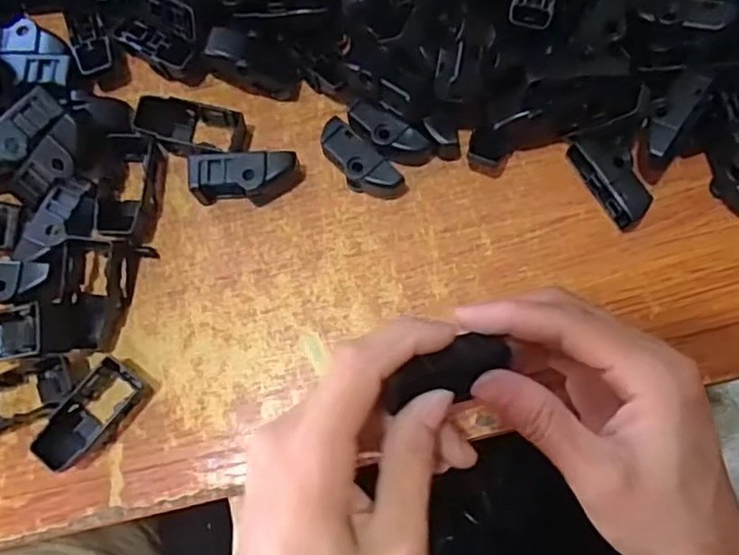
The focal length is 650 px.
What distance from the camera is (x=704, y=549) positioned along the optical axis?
220 mm

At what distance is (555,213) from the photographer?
1.033 ft

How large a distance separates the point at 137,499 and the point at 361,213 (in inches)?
6.52

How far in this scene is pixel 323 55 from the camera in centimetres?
31.7

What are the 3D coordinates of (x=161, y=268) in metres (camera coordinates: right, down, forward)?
(-0.100, -0.004, 0.313)

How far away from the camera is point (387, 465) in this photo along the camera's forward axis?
0.729 feet

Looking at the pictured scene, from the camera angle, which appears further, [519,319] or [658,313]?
[658,313]

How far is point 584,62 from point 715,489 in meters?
0.174

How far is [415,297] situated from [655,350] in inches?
4.46

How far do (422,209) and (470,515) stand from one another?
26.0 cm

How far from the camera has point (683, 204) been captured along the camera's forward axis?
0.314 m

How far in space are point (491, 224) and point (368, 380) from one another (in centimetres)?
13.6

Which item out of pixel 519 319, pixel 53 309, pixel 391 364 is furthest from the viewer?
pixel 53 309

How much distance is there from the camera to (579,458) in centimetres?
23.0

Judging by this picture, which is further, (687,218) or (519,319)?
(687,218)

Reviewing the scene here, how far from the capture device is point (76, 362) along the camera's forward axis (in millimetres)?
301

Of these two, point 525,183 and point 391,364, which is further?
point 525,183

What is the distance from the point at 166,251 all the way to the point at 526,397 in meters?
0.183

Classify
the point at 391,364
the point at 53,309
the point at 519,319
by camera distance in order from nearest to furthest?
the point at 391,364
the point at 519,319
the point at 53,309

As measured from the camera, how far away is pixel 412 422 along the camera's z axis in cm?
22.7

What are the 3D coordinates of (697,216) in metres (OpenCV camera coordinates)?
(0.158, -0.029, 0.313)

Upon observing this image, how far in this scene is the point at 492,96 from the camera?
0.301 meters

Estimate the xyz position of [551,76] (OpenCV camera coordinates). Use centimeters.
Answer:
(7.7, -8.5, 27.5)
